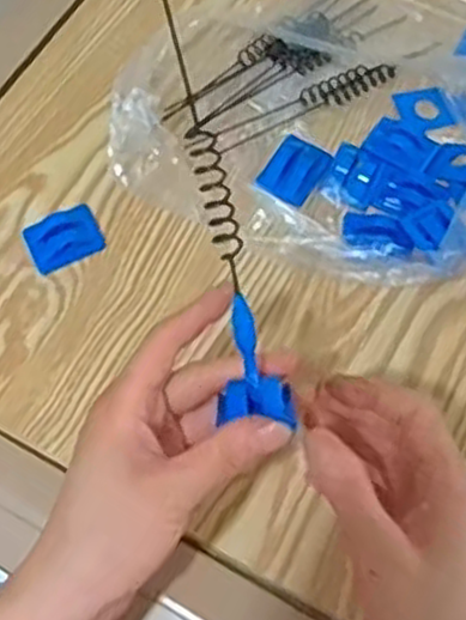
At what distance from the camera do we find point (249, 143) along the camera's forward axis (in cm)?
56.4

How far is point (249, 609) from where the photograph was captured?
0.47 m

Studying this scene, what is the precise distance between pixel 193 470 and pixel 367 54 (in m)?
0.36

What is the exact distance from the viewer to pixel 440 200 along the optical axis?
548mm

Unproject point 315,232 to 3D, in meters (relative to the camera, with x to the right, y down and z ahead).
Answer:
(0.052, -0.049, 0.543)

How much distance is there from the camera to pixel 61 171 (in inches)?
22.16

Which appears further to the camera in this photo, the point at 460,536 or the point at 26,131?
the point at 26,131

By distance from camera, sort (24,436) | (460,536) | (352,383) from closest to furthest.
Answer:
1. (460,536)
2. (352,383)
3. (24,436)

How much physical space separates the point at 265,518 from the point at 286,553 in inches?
0.77

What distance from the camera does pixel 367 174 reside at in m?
0.56

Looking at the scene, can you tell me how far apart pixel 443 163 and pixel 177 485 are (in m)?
0.30

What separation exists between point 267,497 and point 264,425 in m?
0.13

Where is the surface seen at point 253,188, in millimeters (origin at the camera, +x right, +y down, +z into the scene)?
(13, -79, 556)

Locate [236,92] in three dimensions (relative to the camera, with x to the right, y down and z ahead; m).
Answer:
(0.003, -0.146, 0.572)

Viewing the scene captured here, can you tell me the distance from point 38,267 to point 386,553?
0.27 m

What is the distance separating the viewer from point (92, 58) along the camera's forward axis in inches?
23.93

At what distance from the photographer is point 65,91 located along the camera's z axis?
594 millimetres

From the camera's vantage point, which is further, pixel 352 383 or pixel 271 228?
pixel 271 228

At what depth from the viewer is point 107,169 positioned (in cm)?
56.1

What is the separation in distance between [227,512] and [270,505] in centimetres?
2.3

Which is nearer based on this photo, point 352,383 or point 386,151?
point 352,383

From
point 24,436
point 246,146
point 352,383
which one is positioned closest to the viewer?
point 352,383

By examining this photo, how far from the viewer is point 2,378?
50.8 cm
